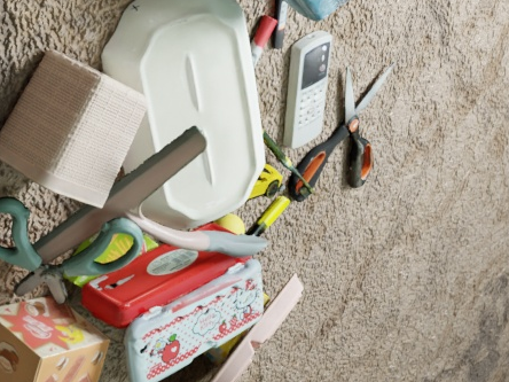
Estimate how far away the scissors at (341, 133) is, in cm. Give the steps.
Edge pixels: (393, 65), (290, 198)
Physical span across the view ~ 22.4 cm
Span in the image = sqrt((393 - 290)**2 + (198 - 65)**2) = 168 px
Focal length ~ 1050 px
Depth = focal length * physical span / span in the image = 1050 * 22.4 / 168 = 140.0 cm
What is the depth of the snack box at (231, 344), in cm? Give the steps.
Edge pixels: (209, 361), (272, 300)
Physical span across the view ~ 11.0 cm
Span in the image = sqrt((272 - 209)**2 + (361 - 300)**2) = 88 px
Depth = focal length * physical span / span in the image = 1050 * 11.0 / 88 = 131.2 cm
